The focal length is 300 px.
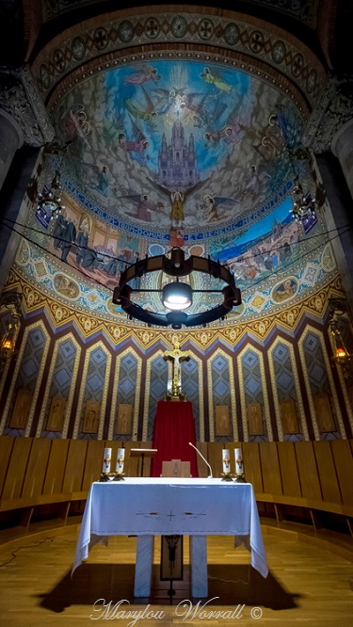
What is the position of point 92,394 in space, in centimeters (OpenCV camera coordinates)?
(-266, 258, 939)

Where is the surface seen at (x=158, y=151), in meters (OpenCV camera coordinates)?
(-0.74, -6.76, 12.31)

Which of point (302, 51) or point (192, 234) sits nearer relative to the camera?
point (302, 51)

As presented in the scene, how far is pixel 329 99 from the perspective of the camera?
624 centimetres

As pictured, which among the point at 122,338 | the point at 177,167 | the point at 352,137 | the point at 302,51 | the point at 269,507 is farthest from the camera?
the point at 177,167

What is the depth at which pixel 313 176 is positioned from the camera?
767 cm

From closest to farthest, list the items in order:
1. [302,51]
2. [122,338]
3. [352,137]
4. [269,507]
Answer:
[352,137], [302,51], [269,507], [122,338]

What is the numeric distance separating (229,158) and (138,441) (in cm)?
1118

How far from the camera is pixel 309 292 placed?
871cm

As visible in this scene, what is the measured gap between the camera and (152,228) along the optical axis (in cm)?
1275

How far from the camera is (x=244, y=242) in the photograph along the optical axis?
38.8 ft

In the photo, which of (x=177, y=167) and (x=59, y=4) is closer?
(x=59, y=4)

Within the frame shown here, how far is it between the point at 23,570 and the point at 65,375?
508 cm

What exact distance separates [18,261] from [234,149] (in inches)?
361

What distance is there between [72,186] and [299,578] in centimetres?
1176

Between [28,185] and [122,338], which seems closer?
[28,185]

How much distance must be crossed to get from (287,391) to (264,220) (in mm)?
6355

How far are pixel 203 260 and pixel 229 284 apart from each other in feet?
1.68

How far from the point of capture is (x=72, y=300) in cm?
970

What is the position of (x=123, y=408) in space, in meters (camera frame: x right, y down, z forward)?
(-1.72, 3.09, 9.68)

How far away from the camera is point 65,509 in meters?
7.72

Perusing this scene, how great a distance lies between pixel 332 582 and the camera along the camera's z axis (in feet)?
13.0

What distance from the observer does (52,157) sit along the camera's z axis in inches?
329
